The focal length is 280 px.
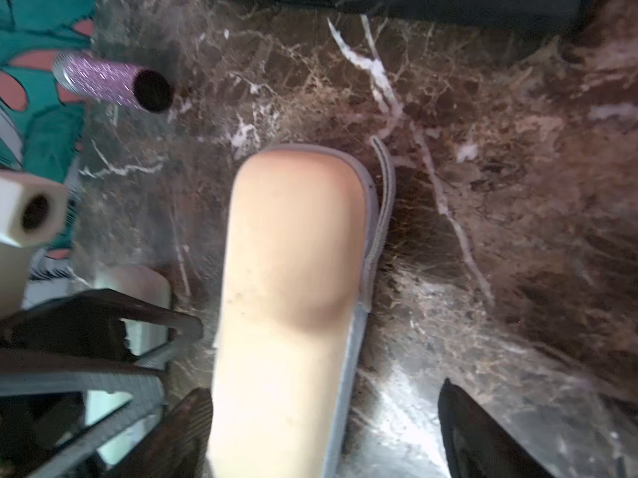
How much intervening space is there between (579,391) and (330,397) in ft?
0.317

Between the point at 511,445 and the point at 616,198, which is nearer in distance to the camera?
the point at 511,445

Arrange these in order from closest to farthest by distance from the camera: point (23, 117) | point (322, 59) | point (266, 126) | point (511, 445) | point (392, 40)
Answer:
1. point (511, 445)
2. point (392, 40)
3. point (322, 59)
4. point (266, 126)
5. point (23, 117)

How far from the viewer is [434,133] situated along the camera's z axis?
0.134 m

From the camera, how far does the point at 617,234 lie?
9.7 centimetres

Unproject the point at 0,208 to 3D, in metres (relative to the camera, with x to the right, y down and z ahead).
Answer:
(-0.149, -0.013, 0.130)

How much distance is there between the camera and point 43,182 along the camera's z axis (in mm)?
151

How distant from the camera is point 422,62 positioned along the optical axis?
0.138 metres

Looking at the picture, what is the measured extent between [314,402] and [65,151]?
584mm

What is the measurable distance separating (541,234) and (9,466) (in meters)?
0.237

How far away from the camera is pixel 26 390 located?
0.112 m

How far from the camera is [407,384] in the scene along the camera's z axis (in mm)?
139

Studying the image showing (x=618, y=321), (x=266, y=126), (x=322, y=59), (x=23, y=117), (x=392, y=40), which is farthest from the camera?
(x=23, y=117)

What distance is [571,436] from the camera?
102mm

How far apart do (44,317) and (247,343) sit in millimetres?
124

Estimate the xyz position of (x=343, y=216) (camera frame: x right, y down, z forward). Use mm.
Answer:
(10, -9, 115)

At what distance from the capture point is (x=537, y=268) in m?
0.109

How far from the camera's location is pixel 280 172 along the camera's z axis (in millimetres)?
126

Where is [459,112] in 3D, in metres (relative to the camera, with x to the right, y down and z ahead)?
(0.065, -0.054, 0.128)

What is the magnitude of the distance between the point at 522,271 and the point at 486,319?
0.024 m

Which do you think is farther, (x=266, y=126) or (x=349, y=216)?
(x=266, y=126)

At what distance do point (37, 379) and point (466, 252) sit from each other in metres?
0.190

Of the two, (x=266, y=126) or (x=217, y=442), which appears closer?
(x=217, y=442)
